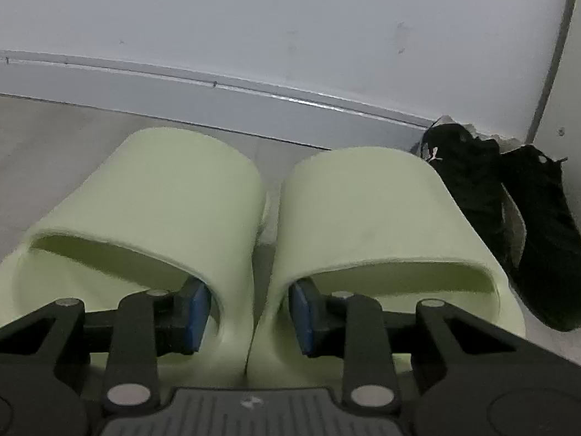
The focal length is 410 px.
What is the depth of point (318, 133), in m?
0.469
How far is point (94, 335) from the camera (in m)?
0.079
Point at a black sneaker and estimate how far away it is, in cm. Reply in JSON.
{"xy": [550, 273], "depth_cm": 24.3}
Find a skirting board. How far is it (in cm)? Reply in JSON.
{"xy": [252, 109], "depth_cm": 46.4}
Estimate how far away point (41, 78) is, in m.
0.468
